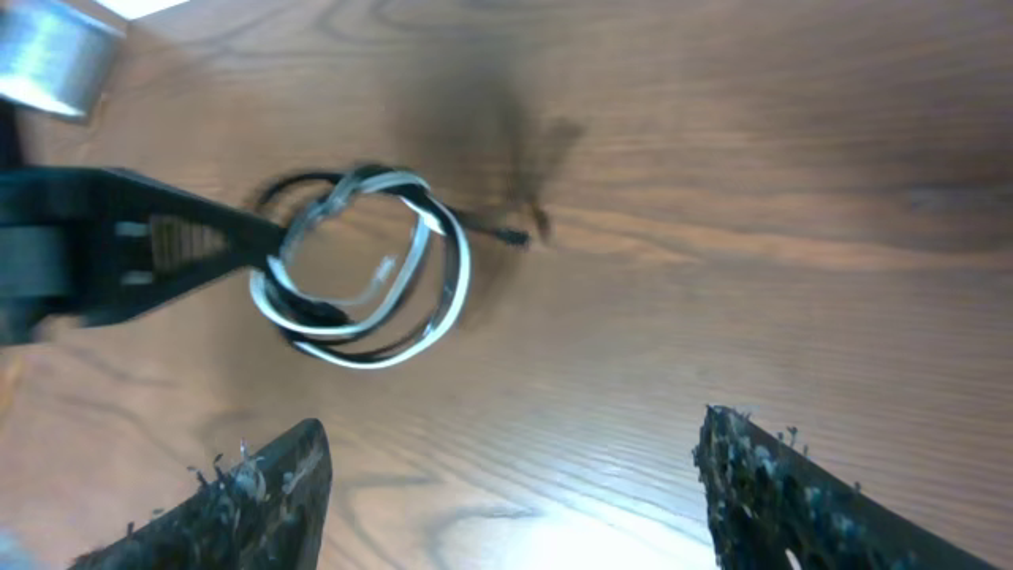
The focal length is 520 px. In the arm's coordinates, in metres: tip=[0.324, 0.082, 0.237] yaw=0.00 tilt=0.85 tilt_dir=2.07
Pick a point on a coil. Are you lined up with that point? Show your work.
Coil: at (368, 273)
Going straight down, the gripper lands at: (704, 449)
Offset right in the picture ≈ -0.274 m
Offset up in the picture ≈ 0.148 m
Picture right, in the arm's axes = (cos(yaw), sin(yaw)) = (cos(0.00), sin(0.00)) = (1.000, 0.000)
Picture up, in the arm's axes = (-sin(yaw), cos(yaw)) = (0.000, 1.000)
Move = offset right * picture right + offset up * picture up = -0.274 * (1.000, 0.000) + 0.148 * (0.000, 1.000) = (-0.274, 0.148) m
Target = tip + move = (0.324, 0.082) + (-0.274, 0.148) = (0.050, 0.230) m
Distance to move = sqrt((-0.274)^2 + 0.148^2) = 0.311 m
Lined up (within 0.02 m)? 0.311 >= 0.02, so no
